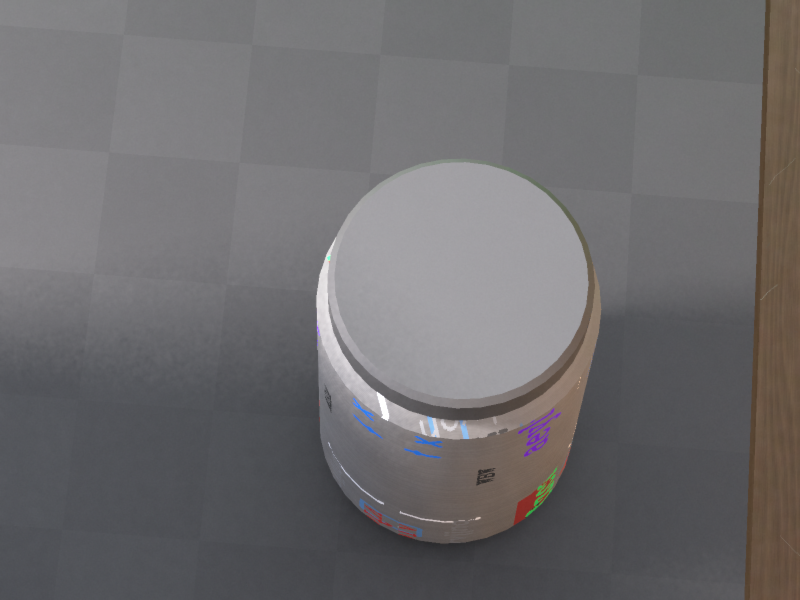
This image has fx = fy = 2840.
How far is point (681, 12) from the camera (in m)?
0.985
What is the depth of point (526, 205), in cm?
81.2
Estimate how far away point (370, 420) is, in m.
0.820
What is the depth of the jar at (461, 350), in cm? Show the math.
True size: about 8.0 cm
Opposite edges: (318, 354), (594, 347)
Size in pixels = sqrt((594 - 318)^2 + (354 - 347)^2) = 276 px
Depth = focal length * true size / size in pixels = 2840 * 8.0 / 276 = 82.3 cm
